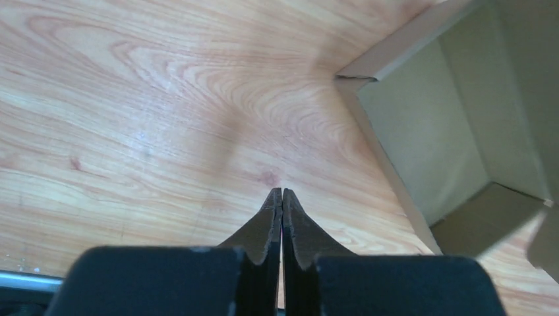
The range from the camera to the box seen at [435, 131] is 10 inches.
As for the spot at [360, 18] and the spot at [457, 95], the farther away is the spot at [457, 95].
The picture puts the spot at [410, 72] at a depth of 9 inches.
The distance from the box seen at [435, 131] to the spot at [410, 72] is 2 inches.
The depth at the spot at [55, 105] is 7 inches.
